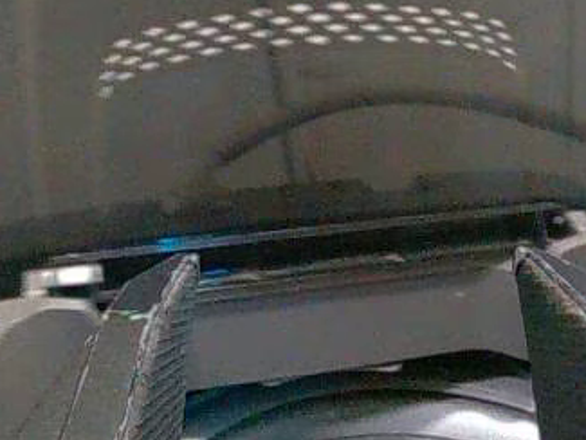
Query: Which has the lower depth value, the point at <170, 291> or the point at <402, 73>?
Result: The point at <170, 291>.
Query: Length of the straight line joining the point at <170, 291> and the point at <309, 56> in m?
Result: Roughly 0.364 m.
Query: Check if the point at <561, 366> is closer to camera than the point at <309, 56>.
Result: Yes.
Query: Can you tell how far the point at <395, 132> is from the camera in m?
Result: Roughly 0.474 m.
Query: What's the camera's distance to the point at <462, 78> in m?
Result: Roughly 0.472 m.
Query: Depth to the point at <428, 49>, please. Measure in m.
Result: Roughly 0.460 m.
